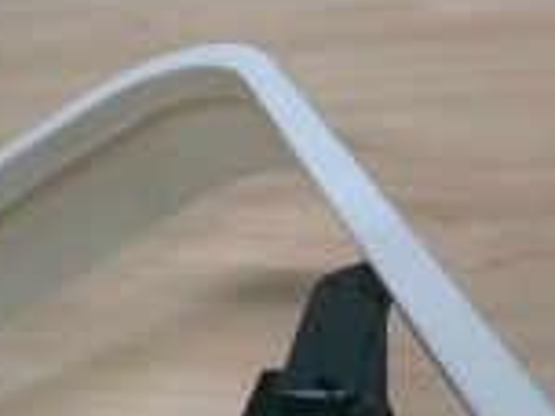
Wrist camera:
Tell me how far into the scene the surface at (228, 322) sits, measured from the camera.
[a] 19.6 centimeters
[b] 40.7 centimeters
[a]
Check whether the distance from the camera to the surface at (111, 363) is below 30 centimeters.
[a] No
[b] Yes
[b]
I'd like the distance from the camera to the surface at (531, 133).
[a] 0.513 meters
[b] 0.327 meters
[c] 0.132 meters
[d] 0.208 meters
[d]
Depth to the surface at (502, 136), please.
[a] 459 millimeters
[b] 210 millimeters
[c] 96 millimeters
[b]
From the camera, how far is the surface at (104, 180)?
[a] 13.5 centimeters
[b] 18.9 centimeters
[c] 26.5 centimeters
[b]
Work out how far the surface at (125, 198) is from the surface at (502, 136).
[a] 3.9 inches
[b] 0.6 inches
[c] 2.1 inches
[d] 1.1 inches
[a]
